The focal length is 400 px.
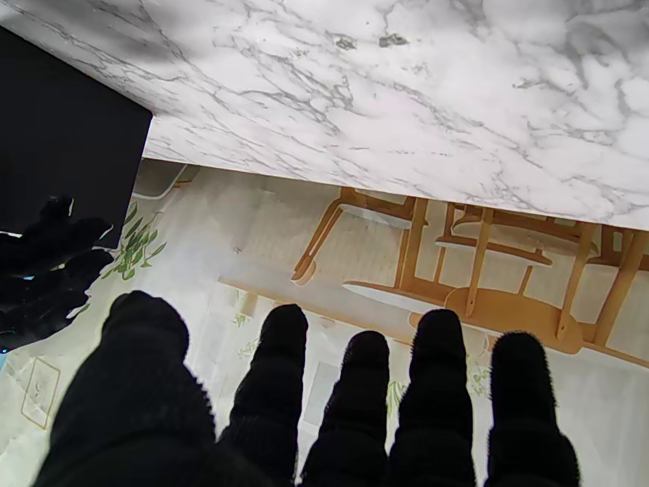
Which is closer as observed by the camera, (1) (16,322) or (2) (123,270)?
(1) (16,322)

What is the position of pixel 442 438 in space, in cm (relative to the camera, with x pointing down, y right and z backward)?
(5.4, 3.3, -10.6)

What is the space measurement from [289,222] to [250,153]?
22.4cm

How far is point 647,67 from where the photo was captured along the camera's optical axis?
0.148m

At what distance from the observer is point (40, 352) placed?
83.1cm

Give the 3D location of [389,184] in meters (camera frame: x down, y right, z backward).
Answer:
(-0.064, 0.071, -0.436)

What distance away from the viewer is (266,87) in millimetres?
273

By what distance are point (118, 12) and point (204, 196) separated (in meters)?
0.556

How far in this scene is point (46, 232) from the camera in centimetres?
27.9

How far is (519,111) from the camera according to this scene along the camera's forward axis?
20.9cm

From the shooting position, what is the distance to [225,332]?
2.201 feet

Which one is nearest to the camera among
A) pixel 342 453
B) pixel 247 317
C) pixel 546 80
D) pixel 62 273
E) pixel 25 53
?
pixel 342 453

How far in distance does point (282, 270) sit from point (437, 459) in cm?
57.3

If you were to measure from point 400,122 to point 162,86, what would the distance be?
7.78 inches

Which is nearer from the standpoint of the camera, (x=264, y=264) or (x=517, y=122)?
(x=517, y=122)

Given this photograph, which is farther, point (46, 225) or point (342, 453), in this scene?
point (46, 225)

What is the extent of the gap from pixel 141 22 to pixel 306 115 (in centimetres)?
12.0

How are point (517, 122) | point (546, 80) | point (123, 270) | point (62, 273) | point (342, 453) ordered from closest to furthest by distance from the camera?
point (342, 453), point (546, 80), point (517, 122), point (62, 273), point (123, 270)

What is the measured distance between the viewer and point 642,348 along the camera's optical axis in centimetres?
48.0

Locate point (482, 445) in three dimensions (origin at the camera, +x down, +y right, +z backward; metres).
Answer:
(0.266, 0.209, -0.503)

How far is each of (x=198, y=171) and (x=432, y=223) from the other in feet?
1.517

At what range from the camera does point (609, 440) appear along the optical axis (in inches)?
18.28

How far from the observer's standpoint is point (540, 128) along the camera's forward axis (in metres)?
0.220
